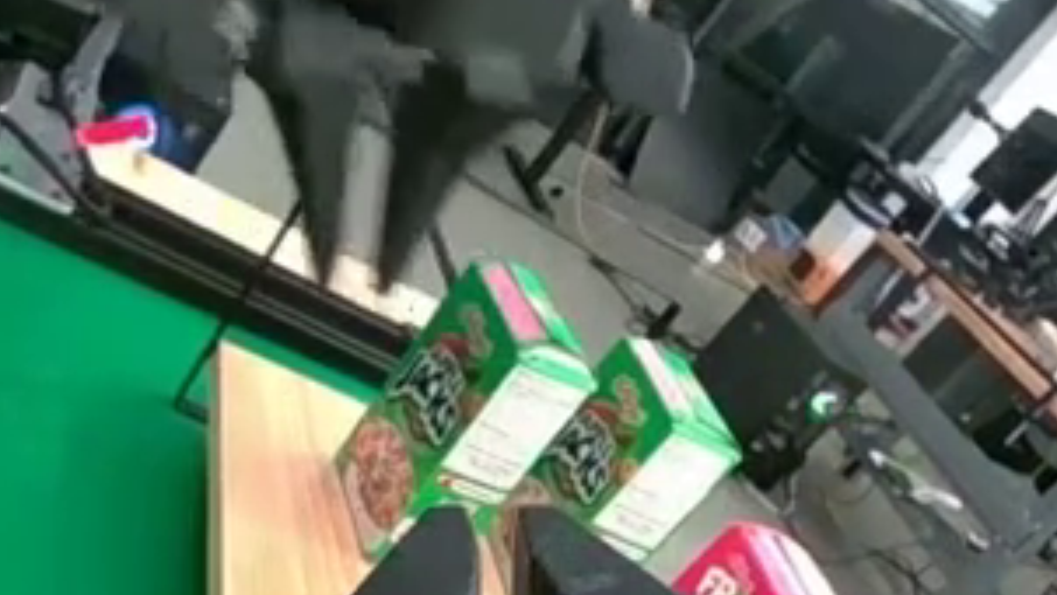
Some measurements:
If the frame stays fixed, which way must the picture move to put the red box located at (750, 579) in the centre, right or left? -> left
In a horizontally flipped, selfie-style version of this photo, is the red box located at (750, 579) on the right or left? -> left
